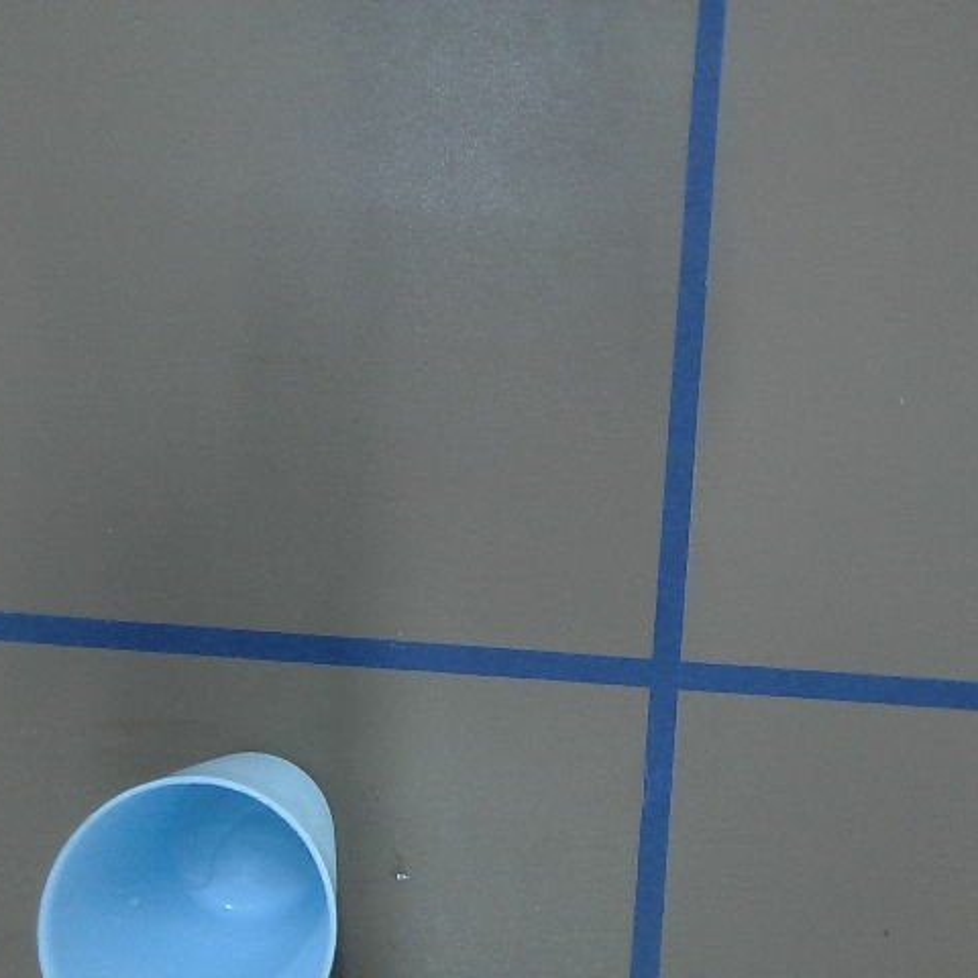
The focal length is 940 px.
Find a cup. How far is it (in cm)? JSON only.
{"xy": [200, 875], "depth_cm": 32.0}
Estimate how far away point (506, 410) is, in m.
0.331
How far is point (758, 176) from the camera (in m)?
0.337
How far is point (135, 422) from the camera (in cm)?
32.8
